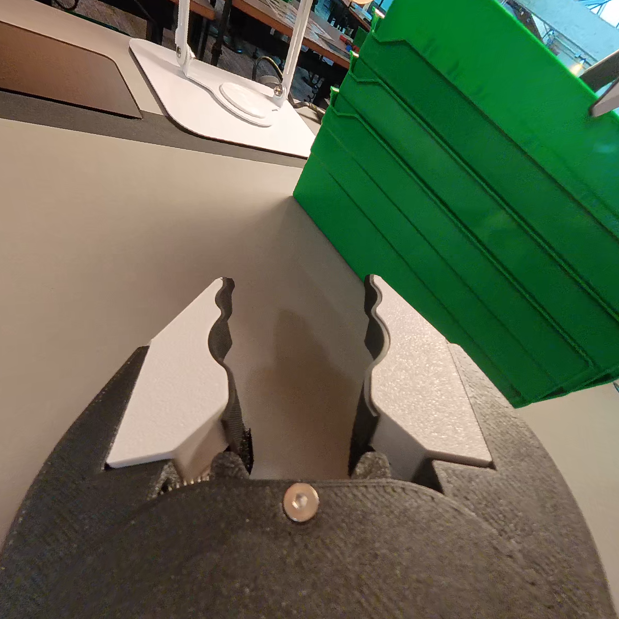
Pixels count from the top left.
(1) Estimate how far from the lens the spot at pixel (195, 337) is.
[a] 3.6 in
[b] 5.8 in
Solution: [a] 3.6 in
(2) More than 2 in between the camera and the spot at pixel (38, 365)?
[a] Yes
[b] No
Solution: [a] Yes
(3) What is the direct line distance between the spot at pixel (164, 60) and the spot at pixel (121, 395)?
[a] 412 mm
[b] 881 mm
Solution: [a] 412 mm
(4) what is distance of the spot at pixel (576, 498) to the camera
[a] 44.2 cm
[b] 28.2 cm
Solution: [b] 28.2 cm
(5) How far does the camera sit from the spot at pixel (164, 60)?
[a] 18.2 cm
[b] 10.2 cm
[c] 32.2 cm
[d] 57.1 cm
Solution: [c] 32.2 cm
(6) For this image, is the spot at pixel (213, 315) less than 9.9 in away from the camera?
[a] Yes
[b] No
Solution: [a] Yes
